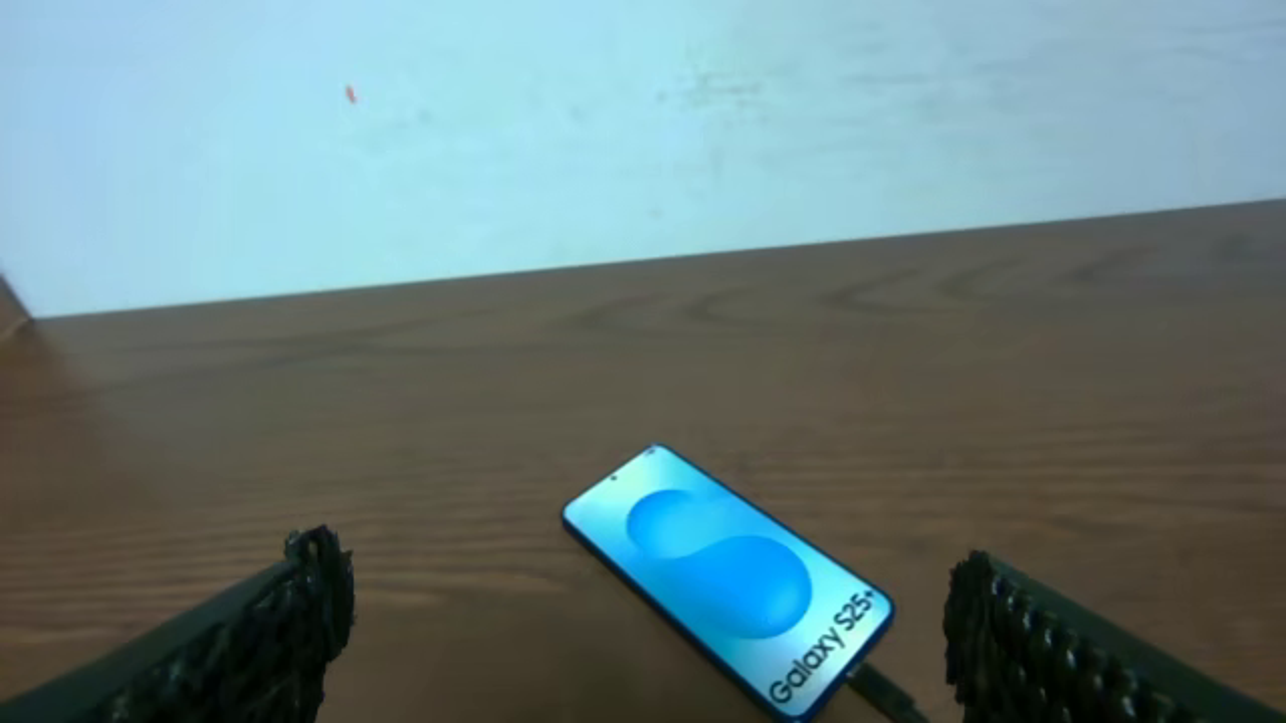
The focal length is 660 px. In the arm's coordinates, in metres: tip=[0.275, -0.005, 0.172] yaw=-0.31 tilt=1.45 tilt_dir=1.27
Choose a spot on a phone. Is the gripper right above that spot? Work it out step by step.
Phone: pixel (784, 615)
Where the gripper would land: below the picture
Offset right in the picture ≈ 0.046 m
Offset up in the picture ≈ 0.115 m
Picture right, in the arm's axes = (cos(yaw), sin(yaw)) = (cos(-0.31), sin(-0.31)) = (0.952, -0.305)
Picture up, in the arm's axes = (-sin(yaw), cos(yaw)) = (0.305, 0.952)
Move = offset right × picture right + offset up × picture up = 0.046 × (0.952, -0.305) + 0.115 × (0.305, 0.952) = (0.079, 0.095) m
Target = tip + move = (0.275, -0.005) + (0.079, 0.095) = (0.354, 0.090) m
Length of the move = √(0.079² + 0.095²) = 0.124 m
Lined up (within 0.02 m)? 0.124 ≥ 0.02, so no
